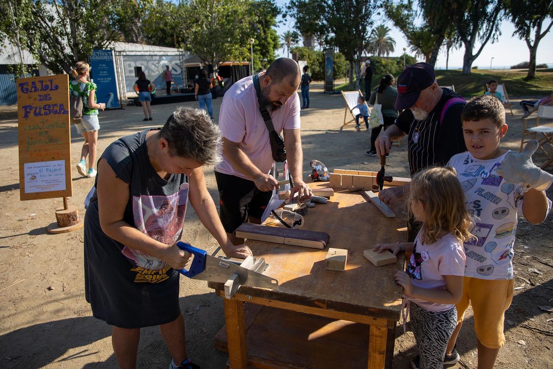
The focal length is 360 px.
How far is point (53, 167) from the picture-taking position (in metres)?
4.55

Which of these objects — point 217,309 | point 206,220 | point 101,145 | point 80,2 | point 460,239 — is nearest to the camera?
point 460,239

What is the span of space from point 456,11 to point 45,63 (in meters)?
23.0

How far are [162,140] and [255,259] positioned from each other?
29.3 inches

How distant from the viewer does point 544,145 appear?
26.5 ft

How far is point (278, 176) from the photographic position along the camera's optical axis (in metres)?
4.06

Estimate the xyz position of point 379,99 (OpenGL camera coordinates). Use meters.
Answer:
(2.20, 1.80, -7.66)

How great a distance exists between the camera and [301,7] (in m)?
23.9

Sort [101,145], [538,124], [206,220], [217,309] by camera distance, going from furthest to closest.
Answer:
1. [101,145]
2. [538,124]
3. [217,309]
4. [206,220]

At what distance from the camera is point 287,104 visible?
2910 millimetres

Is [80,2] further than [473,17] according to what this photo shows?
No

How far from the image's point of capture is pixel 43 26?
1567 centimetres

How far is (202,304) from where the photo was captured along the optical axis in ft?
10.6

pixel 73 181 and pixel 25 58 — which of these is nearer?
pixel 73 181

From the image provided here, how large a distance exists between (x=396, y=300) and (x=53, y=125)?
4.70 m

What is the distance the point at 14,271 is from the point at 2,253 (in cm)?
53

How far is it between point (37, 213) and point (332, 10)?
21972 millimetres

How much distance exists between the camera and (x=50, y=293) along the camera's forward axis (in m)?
3.37

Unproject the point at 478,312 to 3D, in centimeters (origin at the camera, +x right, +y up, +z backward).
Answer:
(112, -71, -199)

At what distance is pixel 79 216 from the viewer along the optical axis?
4.99 metres

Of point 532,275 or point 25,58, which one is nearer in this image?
point 532,275

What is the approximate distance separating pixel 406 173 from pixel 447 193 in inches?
200

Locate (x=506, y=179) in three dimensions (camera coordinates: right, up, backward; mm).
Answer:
(1020, 21, -1591)
